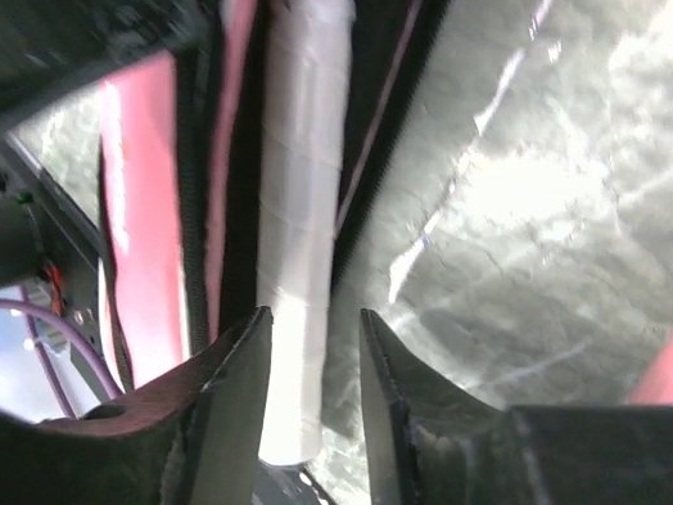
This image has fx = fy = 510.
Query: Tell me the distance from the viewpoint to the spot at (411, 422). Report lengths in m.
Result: Close to 0.069 m.
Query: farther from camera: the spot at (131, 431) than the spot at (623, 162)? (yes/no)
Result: No
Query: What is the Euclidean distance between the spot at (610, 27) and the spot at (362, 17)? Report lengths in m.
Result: Straight line: 0.071 m.
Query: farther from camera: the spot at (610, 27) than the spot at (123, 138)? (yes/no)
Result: No
